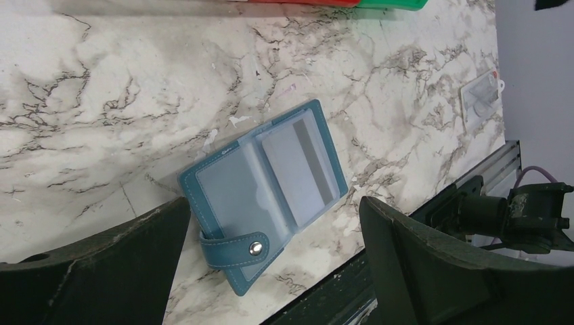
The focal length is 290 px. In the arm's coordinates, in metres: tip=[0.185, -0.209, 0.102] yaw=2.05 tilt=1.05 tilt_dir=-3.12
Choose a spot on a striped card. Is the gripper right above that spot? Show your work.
Striped card: pixel (298, 173)
Where the gripper would land: (219, 194)
Error right in the image ≈ 0.079 m
Error up in the image ≈ 0.014 m
Image right, in the arm's axes = (cos(yaw), sin(yaw)) = (cos(2.05), sin(2.05)) = (-0.461, 0.887)
Image up, in the arm's axes = (-sin(yaw), cos(yaw)) = (-0.887, -0.461)
Move = error right × image right + error up × image up = 0.079 × (-0.461, 0.887) + 0.014 × (-0.887, -0.461) = (-0.049, 0.064) m
New position = tip + move = (0.185, -0.209) + (-0.049, 0.064) = (0.136, -0.145) m
Length of the move = √((-0.049)² + 0.064²) = 0.081 m
Lined up (within 0.02 m)? 0.081 ≥ 0.02, so no
